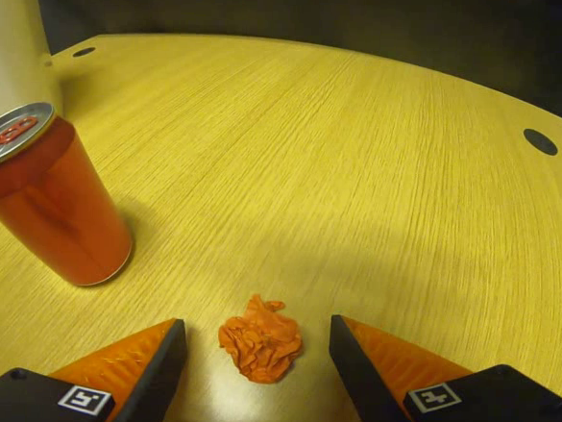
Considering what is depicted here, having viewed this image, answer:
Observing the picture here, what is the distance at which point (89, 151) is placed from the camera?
0.822 feet

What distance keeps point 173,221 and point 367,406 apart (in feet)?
0.558

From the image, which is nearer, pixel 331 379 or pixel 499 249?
pixel 331 379

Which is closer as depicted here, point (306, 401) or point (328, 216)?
point (306, 401)

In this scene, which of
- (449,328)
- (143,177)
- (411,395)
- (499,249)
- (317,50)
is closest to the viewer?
(411,395)

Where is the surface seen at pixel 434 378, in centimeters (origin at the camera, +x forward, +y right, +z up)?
(8.4, 5.6, -6.8)

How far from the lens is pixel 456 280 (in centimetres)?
17.1

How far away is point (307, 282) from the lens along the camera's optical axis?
0.569ft

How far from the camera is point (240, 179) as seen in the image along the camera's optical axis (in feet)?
0.744

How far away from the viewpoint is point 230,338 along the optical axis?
13.7cm

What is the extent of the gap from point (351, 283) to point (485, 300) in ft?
0.312

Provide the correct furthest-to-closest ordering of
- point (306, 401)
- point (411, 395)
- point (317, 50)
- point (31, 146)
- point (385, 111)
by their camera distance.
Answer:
point (317, 50), point (385, 111), point (306, 401), point (31, 146), point (411, 395)

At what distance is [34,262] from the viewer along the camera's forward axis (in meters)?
0.168

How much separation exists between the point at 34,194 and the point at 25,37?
235mm

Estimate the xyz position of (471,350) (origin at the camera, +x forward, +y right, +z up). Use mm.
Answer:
(139, 114, -95)

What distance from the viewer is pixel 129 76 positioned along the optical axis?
362mm

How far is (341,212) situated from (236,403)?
0.149 metres

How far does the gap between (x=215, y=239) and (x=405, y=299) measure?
124 millimetres

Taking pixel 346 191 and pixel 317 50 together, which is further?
pixel 317 50

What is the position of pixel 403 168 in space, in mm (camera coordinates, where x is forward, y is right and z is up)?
(238, 102, 38)

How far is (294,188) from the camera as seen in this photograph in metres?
0.221

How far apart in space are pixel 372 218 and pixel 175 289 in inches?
5.37

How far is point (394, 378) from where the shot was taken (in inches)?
3.51
